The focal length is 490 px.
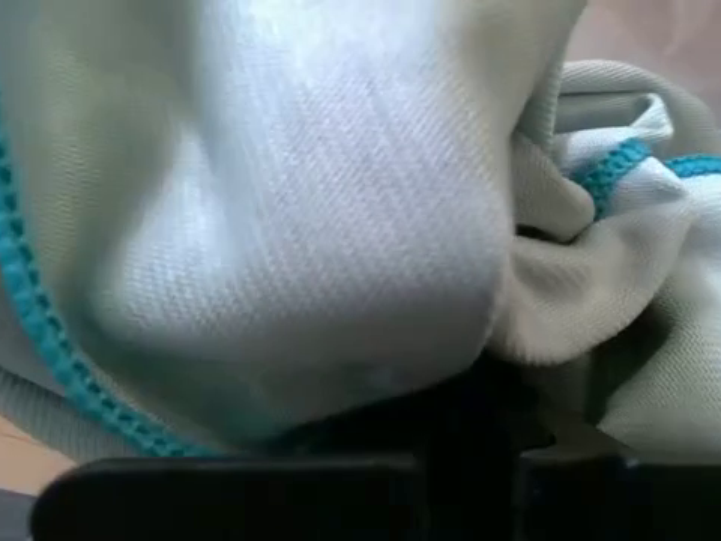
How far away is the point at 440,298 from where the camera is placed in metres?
0.06

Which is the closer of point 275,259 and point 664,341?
point 275,259

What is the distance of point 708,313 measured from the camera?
0.09 metres

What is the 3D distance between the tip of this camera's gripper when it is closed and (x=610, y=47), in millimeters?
112

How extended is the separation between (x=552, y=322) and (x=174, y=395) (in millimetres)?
63

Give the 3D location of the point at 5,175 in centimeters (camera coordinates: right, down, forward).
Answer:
(-5.0, -1.3, 7.2)

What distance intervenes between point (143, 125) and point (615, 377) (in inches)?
3.74

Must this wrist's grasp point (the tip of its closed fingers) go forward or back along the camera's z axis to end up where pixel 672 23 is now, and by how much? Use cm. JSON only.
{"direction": "forward", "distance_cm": 3.5}

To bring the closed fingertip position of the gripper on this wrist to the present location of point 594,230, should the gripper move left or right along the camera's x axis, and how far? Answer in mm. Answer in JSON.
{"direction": "right", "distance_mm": 26}

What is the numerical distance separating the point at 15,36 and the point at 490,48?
6.7 centimetres

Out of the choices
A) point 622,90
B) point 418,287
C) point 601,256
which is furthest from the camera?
point 622,90

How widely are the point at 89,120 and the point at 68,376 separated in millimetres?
38

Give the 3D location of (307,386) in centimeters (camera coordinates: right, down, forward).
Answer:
(-0.8, 1.7, 7.3)

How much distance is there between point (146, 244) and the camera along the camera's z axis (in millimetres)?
71

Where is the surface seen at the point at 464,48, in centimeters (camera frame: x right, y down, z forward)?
(1.4, -2.9, 6.3)

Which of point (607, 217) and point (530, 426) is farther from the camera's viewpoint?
point (607, 217)

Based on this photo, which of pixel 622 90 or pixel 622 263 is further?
pixel 622 90

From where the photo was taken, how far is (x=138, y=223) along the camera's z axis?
7.3 cm

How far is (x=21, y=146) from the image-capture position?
0.241ft

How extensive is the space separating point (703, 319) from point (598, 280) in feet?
0.07

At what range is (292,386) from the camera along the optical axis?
73mm

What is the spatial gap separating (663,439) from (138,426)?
0.09m

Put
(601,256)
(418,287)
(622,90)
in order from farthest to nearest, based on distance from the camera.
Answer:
(622,90) → (601,256) → (418,287)

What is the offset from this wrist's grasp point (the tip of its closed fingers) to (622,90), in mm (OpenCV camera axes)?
(47, -65, 10)

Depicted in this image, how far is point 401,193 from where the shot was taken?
6.1 centimetres

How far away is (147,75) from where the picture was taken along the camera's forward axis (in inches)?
2.96

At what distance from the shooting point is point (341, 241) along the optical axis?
61mm
